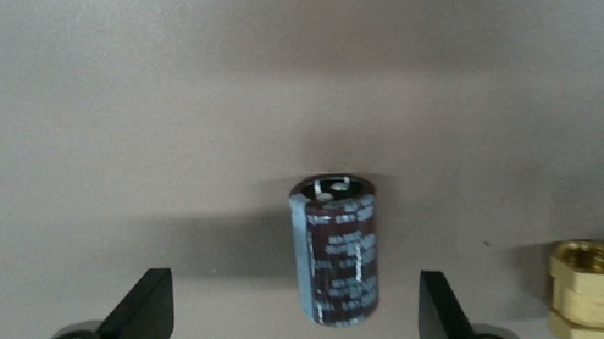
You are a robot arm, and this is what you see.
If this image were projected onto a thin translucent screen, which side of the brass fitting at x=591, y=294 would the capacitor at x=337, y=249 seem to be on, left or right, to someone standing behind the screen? right
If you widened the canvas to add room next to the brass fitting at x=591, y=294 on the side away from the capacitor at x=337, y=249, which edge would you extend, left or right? right
